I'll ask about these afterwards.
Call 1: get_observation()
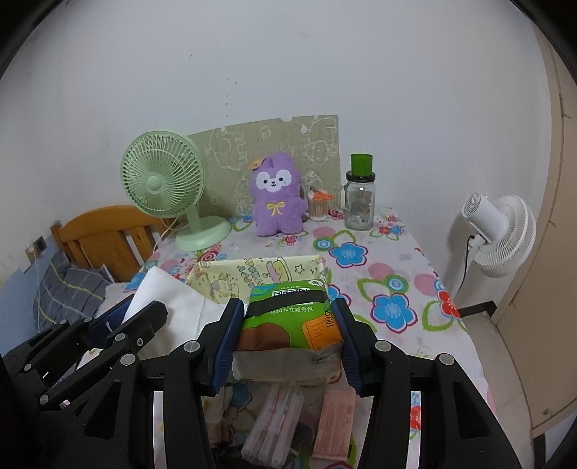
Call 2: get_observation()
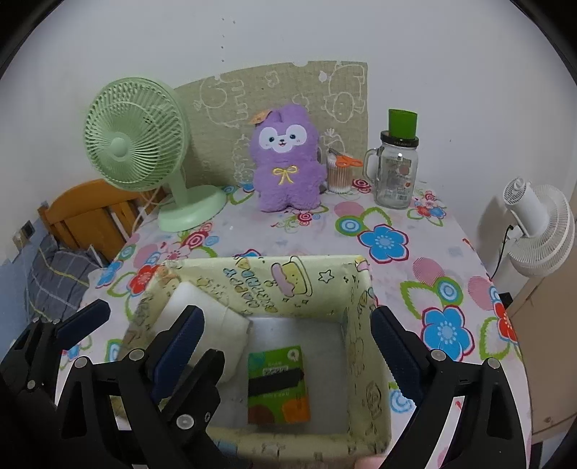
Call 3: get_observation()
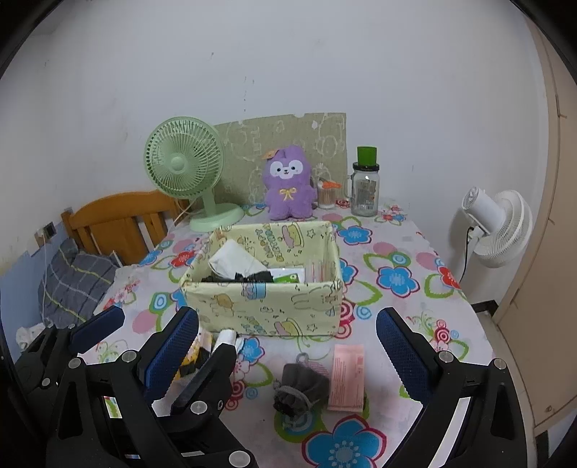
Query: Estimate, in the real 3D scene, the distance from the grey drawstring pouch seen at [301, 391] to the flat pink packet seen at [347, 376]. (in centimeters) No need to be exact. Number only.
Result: 6
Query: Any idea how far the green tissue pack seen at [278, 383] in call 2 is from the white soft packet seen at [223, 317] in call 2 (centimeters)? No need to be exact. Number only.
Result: 8
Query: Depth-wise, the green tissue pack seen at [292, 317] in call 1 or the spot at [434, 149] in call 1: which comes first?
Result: green tissue pack seen at [292, 317] in call 1
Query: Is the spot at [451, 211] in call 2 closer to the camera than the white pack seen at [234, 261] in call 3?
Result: no
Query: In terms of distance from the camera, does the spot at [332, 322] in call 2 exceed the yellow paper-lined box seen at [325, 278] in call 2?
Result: yes
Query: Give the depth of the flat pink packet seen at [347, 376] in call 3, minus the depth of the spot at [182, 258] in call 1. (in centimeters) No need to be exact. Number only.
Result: -31
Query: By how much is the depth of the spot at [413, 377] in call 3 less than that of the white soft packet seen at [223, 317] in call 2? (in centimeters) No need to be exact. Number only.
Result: 14
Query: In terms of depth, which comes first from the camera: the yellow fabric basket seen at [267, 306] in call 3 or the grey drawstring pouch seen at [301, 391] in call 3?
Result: grey drawstring pouch
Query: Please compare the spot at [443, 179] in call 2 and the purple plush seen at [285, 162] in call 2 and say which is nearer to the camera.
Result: purple plush seen at [285, 162] in call 2
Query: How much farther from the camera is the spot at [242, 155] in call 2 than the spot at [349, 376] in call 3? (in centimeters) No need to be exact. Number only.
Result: 28
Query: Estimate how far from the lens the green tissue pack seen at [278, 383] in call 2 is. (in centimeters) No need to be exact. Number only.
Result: 16
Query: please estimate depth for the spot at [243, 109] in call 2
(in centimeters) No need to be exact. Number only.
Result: 42
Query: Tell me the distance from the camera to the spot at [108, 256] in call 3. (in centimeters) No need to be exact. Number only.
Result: 83
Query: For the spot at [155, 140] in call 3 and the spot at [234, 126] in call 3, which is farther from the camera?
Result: spot at [234, 126] in call 3
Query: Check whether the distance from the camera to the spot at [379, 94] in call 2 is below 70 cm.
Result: yes
